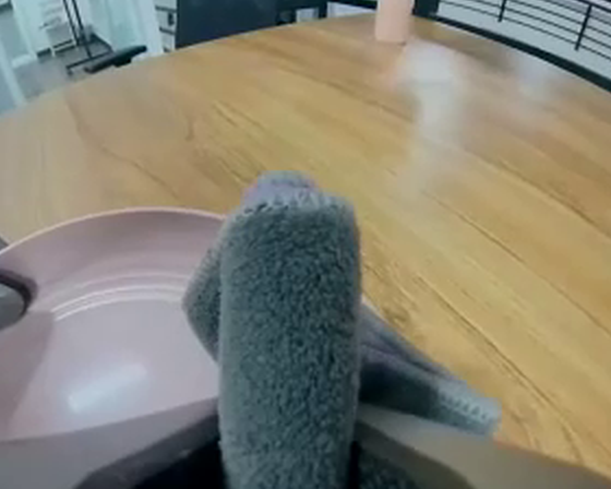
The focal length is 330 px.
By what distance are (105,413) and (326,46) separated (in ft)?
1.678

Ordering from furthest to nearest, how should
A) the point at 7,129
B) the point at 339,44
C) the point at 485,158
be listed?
1. the point at 339,44
2. the point at 7,129
3. the point at 485,158

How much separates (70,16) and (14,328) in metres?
5.064

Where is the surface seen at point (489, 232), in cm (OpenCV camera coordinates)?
(12.2, -0.7, 20.2)

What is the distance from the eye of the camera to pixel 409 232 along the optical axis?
0.200 meters

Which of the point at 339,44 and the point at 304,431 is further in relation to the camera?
the point at 339,44

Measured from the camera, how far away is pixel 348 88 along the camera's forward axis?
344mm

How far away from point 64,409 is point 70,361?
0.024m

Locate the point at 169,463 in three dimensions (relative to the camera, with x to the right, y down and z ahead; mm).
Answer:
(-29, 48, 60)

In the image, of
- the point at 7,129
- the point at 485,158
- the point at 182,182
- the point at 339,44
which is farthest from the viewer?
the point at 339,44

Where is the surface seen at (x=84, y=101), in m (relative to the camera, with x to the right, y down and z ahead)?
(-0.275, -0.177, 0.340)

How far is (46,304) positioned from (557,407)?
0.864 ft

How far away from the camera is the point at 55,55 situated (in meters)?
3.417

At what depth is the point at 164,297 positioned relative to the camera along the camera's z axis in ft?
0.512

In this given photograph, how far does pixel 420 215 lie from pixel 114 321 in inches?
7.54

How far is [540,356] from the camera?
0.145m

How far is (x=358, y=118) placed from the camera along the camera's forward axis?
0.971 feet

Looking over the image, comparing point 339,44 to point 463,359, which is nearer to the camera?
point 463,359

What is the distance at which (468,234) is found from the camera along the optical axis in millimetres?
200

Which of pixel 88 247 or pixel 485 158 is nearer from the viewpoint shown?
pixel 88 247

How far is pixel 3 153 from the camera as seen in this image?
26.8 cm

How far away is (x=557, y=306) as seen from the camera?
0.164 m

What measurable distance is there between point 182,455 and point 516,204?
0.838ft
